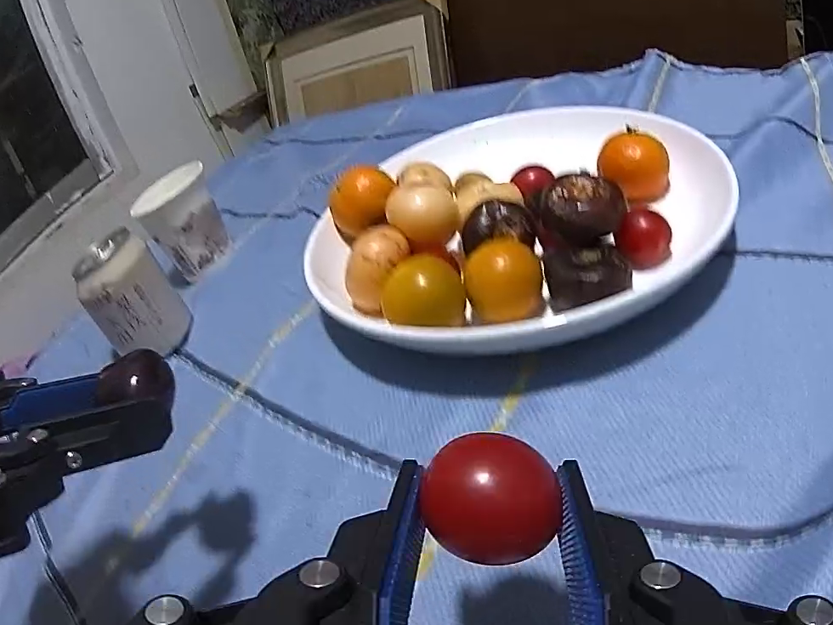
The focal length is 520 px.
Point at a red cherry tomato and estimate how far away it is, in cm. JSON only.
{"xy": [490, 499], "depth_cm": 10.0}
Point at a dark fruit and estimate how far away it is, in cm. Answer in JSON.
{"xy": [580, 207], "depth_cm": 23.7}
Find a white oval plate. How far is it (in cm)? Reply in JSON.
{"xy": [561, 139], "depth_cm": 37.1}
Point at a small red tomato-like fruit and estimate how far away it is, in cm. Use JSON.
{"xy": [646, 234], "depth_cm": 24.5}
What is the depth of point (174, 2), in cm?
107.3
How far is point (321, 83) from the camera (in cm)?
134.1
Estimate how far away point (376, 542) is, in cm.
8.7
